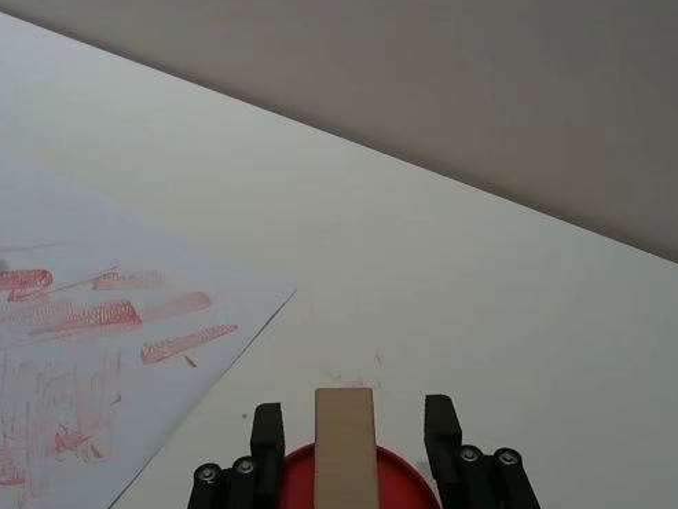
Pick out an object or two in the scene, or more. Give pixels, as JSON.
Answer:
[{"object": "stamp", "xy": [344, 457]}]

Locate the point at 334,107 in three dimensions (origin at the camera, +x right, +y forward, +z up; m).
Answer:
(-0.003, 0.397, 0.106)

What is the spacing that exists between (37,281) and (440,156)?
0.26 m

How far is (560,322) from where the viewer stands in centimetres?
26.7

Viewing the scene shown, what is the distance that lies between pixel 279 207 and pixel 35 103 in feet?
0.64

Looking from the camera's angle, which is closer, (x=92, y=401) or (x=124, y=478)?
(x=124, y=478)

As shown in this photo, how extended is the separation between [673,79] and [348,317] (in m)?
0.23

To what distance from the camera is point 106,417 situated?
0.20m

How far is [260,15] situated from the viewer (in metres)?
0.39

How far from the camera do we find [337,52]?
375 mm

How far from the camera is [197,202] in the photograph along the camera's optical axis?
1.000ft

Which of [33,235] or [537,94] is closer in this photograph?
[33,235]

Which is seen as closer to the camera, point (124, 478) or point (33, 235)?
point (124, 478)

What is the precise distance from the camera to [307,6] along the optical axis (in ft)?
1.21

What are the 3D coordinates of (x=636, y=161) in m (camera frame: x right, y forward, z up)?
(0.180, 0.327, 0.056)

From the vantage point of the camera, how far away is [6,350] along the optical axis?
0.22m

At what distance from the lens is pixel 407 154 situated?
391mm

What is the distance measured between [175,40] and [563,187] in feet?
1.02
